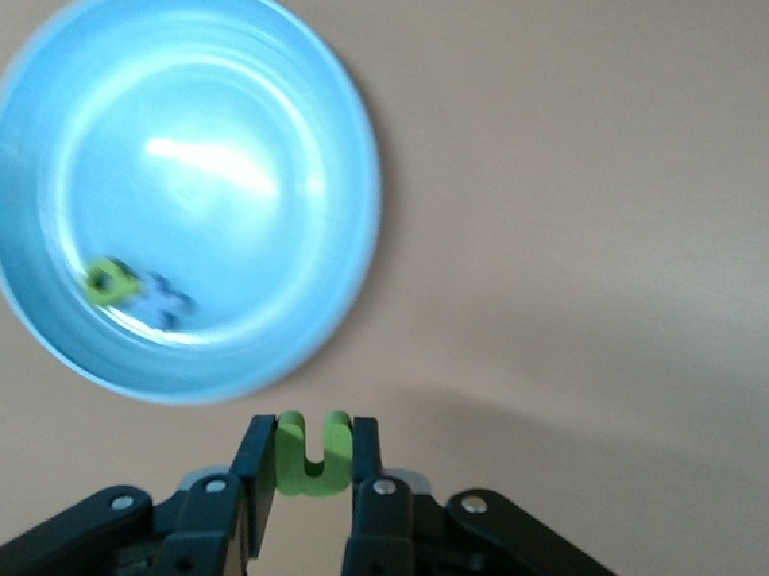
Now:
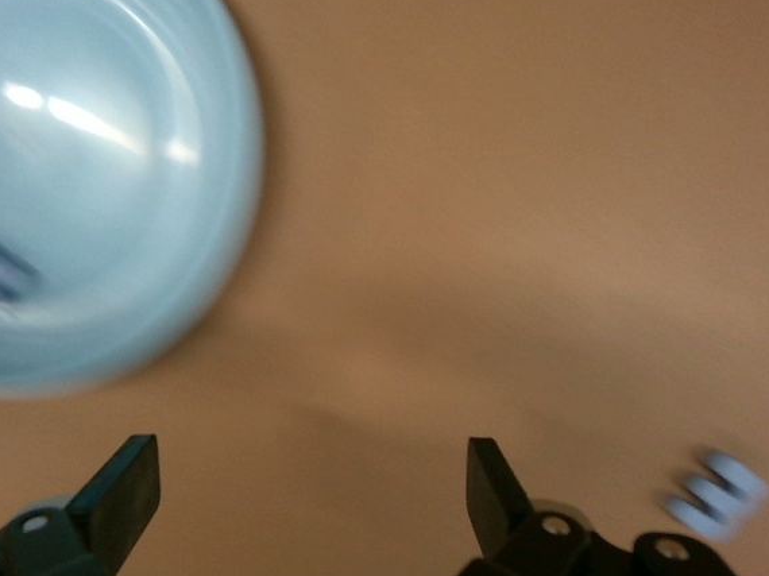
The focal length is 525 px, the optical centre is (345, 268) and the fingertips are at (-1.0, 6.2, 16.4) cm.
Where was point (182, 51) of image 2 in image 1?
[310, 112]
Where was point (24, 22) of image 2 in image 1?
[182, 96]
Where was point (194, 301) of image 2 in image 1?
[328, 330]
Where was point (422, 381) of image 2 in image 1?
[534, 394]
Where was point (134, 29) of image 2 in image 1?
[268, 95]
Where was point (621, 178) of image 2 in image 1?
[732, 209]
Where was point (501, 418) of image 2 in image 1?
[614, 430]
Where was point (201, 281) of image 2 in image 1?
[333, 312]
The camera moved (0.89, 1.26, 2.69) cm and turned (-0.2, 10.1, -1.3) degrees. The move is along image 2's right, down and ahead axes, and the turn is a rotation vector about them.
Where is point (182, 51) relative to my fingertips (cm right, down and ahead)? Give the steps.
In image 1: (310, 112)
Lens distortion: small
With the camera's turn undone = (310, 112) rotated by (0.2, -10.1, 1.3) degrees = (219, 104)
Disparity in y = 104 − 51 = 53 px
Pixels from centre = 104 − 268 = -164 px
Depth = (focal length × move down − pixels from centre × move ahead) ÷ disparity = (525 × 1.26 − (-164) × 2.69) ÷ 53 = (661.5 − (-441.16)) ÷ 53 = 1102.66 ÷ 53 = 20.8 cm
Right of the camera = (x − centre x) × depth ÷ focal length = (182 − 345) × 20.8 ÷ 525 = -6.5 cm
Down from the camera = (y − centre y) × depth ÷ focal length = (51 − 268) × 20.8 ÷ 525 = -8.6 cm
From the fingertips = (right, down, depth) − fingertips = (-6.5, -8.6, 20.8) − (-1.0, 6.2, 16.4) = (-5.5, -14.8, 4.4) cm
If I closed now, would that point be between the fingertips? no
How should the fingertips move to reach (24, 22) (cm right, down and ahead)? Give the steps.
In image 1: (182, 96)
Lens distortion: small
With the camera's turn undone = (182, 96) rotated by (0.2, -10.1, 1.3) degrees = (78, 76)
Disparity in x = 78 − 24 = 54 px
Pixels from centre = 78 − 345 = -267 px
Depth = (focal length × move right − pixels from centre × move ahead) ÷ disparity = (525 × 0.89 − (-267) × 2.69) ÷ 54 = (467.25 − (-718.23)) ÷ 54 = 1185.48 ÷ 54 = 22.0 cm
Right of the camera ≈ -13.7 cm
Down from the camera ≈ -10.4 cm
From the fingertips = (right, down, depth) − fingertips = (-13.7, -10.4, 22.0) − (-1.0, 6.2, 16.4) = (-12.7, -16.6, 5.6) cm
If I closed now, would that point be between the fingertips? no
